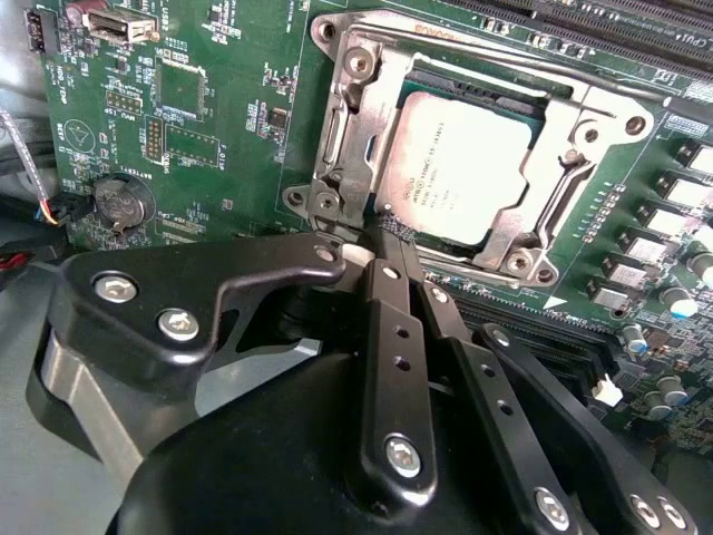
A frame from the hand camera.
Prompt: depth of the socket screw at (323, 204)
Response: 15.3 centimetres

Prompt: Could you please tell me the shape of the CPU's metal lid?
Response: The CPU's metal lid is roughly rectangular.

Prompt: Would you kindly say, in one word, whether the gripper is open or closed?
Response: Closed

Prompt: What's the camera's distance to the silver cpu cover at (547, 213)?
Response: 14.1 centimetres

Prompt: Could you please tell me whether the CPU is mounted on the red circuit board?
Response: The CPU is mounted on the circuit board, but the board is green rather than red.

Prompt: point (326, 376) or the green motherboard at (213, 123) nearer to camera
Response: Point (326, 376)

